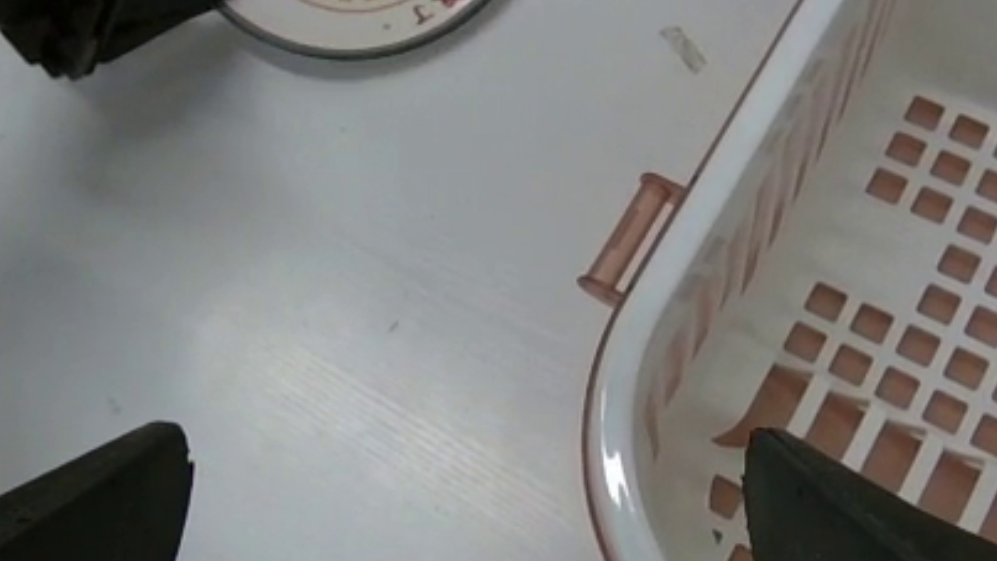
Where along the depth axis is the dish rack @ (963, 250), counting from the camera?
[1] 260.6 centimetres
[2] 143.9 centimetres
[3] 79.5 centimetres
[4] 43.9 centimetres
4
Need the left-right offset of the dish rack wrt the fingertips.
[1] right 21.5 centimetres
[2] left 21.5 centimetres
1
